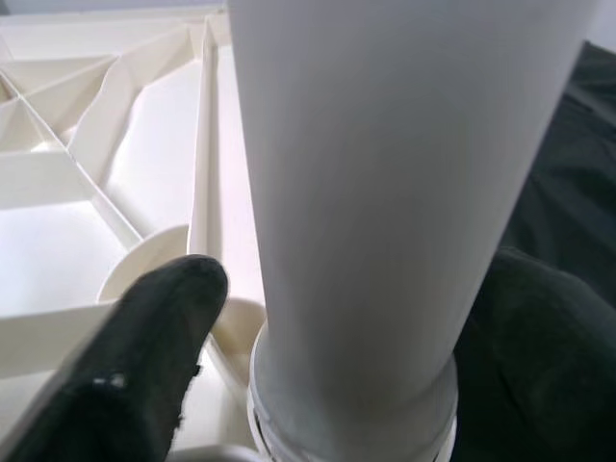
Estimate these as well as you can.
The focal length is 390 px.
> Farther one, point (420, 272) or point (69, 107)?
point (69, 107)
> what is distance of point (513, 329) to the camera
7.2 centimetres
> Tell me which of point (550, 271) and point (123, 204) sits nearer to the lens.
point (550, 271)
